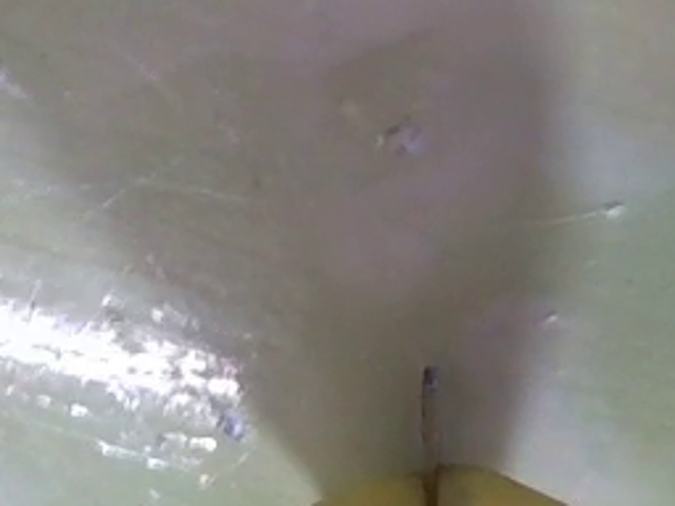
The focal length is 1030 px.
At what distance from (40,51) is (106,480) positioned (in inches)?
1.62

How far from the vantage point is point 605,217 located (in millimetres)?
89

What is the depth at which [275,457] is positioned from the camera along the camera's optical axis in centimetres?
10.0

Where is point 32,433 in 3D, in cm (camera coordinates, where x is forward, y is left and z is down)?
(10.3, 2.9, 1.7)

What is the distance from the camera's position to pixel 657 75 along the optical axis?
86 millimetres

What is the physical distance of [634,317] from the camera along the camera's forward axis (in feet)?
0.298

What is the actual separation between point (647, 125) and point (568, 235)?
1.2cm

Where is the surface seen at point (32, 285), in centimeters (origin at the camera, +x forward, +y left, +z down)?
(10.0, 2.9, 0.3)

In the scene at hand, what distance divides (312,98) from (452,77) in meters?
0.013

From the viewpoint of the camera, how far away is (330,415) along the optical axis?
0.321 feet

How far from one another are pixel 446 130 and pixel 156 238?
0.094 ft

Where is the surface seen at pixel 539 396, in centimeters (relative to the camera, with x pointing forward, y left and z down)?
(9.4, -1.8, 1.3)

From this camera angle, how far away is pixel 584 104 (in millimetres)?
87

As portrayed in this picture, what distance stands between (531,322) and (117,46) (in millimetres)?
45

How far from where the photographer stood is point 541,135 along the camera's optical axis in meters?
0.089

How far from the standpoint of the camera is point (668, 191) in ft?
0.288

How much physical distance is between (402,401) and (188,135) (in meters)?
0.031

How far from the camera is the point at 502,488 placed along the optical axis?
0.289 ft
